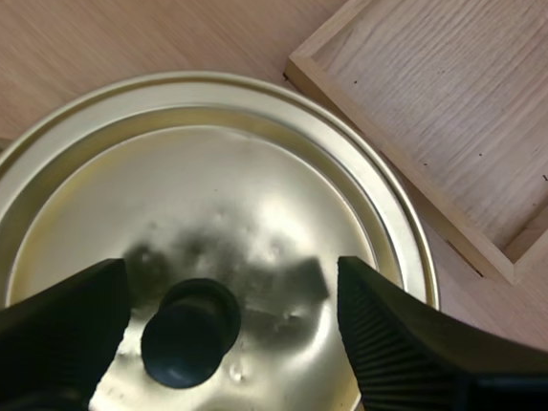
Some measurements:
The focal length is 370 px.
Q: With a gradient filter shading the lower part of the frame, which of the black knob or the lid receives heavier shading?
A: the black knob
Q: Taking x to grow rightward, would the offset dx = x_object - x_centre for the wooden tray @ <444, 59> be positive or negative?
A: positive
